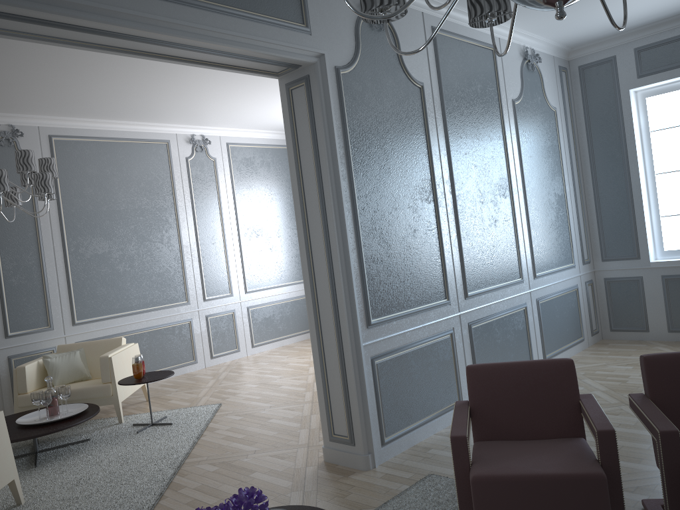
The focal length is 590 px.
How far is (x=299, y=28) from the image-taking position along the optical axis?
303 cm

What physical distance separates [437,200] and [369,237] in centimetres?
72

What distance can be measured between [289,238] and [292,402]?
3.29m

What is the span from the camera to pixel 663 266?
5.16 metres

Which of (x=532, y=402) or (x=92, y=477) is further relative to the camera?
(x=92, y=477)

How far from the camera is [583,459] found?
6.83 ft

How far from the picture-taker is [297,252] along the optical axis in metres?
7.78

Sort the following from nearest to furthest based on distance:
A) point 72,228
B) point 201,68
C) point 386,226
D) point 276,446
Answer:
point 386,226 → point 276,446 → point 201,68 → point 72,228

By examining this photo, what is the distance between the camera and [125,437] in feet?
14.0

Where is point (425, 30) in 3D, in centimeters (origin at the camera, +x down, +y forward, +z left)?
(-141, 387, -56)

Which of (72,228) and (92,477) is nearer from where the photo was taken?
(92,477)

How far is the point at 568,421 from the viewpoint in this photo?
2407 mm

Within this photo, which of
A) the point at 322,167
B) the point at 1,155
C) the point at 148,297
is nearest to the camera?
the point at 322,167

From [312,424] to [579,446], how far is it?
2196 millimetres

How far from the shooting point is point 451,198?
393 centimetres

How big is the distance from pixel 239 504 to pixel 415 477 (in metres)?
1.61

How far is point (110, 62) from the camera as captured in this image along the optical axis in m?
4.34

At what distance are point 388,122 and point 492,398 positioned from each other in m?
1.75

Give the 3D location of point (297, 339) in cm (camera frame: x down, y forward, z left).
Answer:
(124, 766, 55)

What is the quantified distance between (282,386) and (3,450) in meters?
2.51

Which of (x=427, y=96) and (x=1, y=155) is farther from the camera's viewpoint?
(x=1, y=155)

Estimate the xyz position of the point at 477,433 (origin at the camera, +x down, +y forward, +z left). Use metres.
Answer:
(0.80, 2.49, -0.58)

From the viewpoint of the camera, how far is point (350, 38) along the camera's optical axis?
3325 millimetres
